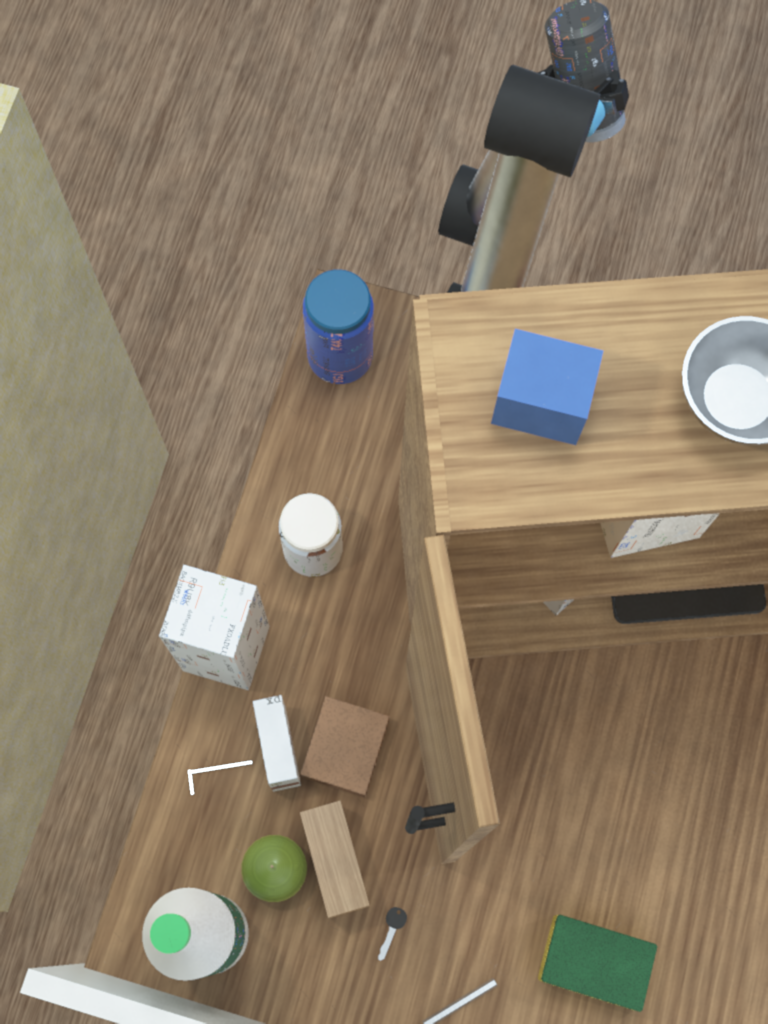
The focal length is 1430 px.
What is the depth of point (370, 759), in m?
1.424
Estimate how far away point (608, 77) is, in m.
1.516
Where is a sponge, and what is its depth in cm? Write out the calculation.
Location: (597, 962)
Edges: (546, 946), (649, 978)
Span in the image = √((649 − 546)² + (978 − 946)²) = 108 px
True span ≈ 10.2 cm
Distance from the camera = focal length × true span ÷ span in the image = 1430 × 10.2 ÷ 108 = 135.1 cm
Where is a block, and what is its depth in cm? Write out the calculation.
Location: (334, 859)
Edges: (320, 806), (348, 911)
Span in the image = √((348 − 320)² + (911 − 806)²) = 109 px
True span ≈ 10.1 cm
Distance from the camera = focal length × true span ÷ span in the image = 1430 × 10.1 ÷ 109 = 132.5 cm
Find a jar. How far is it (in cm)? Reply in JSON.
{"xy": [584, 53], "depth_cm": 149.8}
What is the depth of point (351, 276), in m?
1.442
